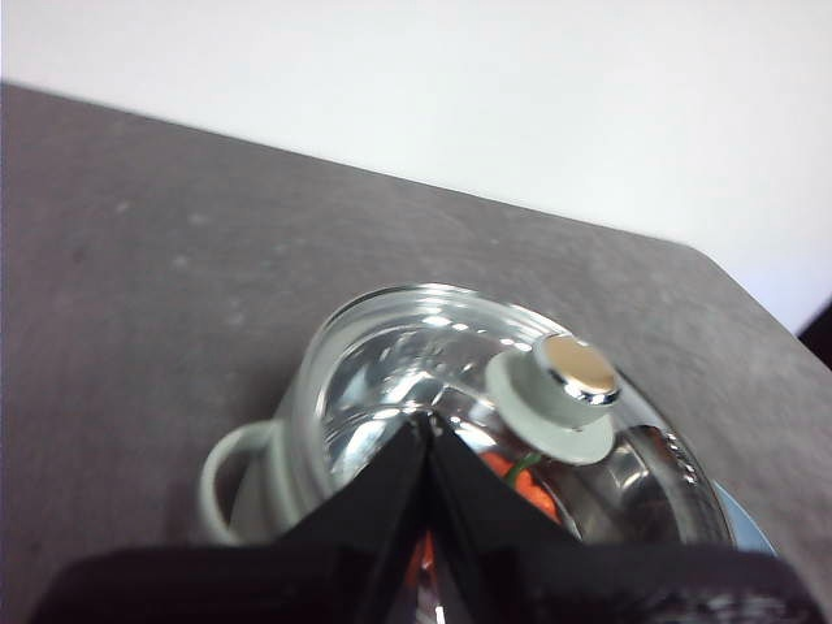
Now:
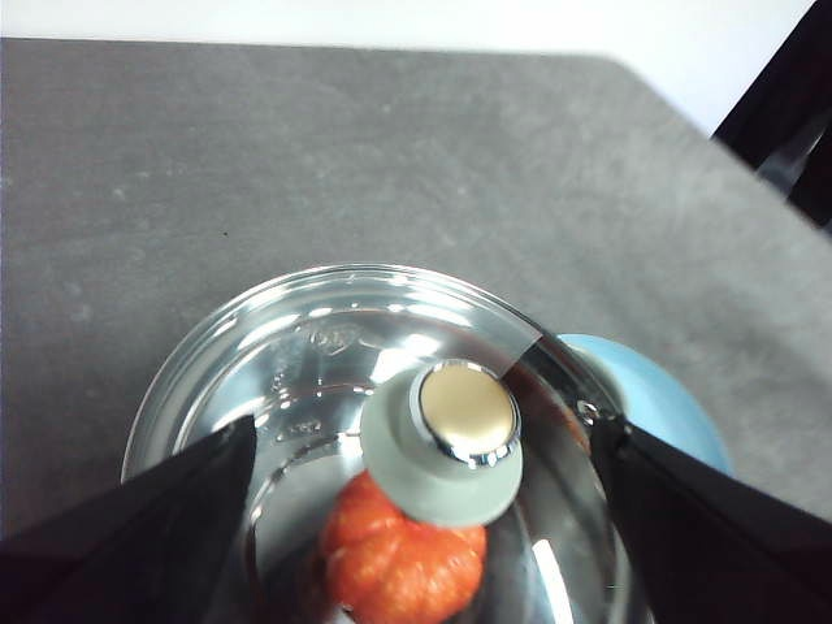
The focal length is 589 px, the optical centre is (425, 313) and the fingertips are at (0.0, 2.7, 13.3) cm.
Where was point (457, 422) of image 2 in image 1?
[570, 370]
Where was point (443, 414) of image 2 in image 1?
[560, 362]
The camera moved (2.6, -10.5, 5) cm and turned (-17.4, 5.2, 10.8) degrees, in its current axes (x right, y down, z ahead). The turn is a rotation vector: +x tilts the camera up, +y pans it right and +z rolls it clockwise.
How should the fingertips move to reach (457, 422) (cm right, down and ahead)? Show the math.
Same point in image 1: (570, 370)
Lens distortion: small
Corrected for the turn = (570, 370) rotated by (17.4, -5.2, -10.8) degrees = (508, 167)
Shift in y = 167 - 422 = -255 px
Pixels from centre = 167 - 313 = -146 px
Depth = (focal length * move down - pixels from centre * move ahead) / shift = (589 * (-10.5) - (-146) * 5) / (-255) = (-6184.5 - (-730)) / (-255) = -5454.5 / (-255) = 21.4 cm
Right of the camera = (x - centre x) * depth / focal length = (457 - 425) * 21.4 / 589 = 1.2 cm
Down from the camera = (y - centre y) * depth / focal length = (422 - 313) * 21.4 / 589 = 4.0 cm
From the fingertips = (right, down, depth) - fingertips = (1.2, 4.0, 21.4) - (0.0, 2.7, 13.3) = (1.2, 1.3, 8.1) cm
Between the fingers? no
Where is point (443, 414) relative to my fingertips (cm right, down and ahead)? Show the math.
Same point in image 1: (560, 362)
Lens distortion: small
Corrected for the turn = (560, 362) rotated by (17.4, -5.2, -10.8) degrees = (497, 161)
Shift in y = 161 - 414 = -253 px
Pixels from centre = 161 - 313 = -152 px
Depth = (focal length * move down - pixels from centre * move ahead) / shift = (589 * (-10.5) - (-152) * 5) / (-253) = (-6184.5 - (-760)) / (-253) = -5424.5 / (-253) = 21.4 cm
Right of the camera = (x - centre x) * depth / focal length = (443 - 425) * 21.4 / 589 = 0.7 cm
Down from the camera = (y - centre y) * depth / focal length = (414 - 313) * 21.4 / 589 = 3.7 cm
From the fingertips = (right, down, depth) - fingertips = (0.7, 3.7, 21.4) - (0.0, 2.7, 13.3) = (0.7, 1.0, 8.1) cm
Between the fingers? no
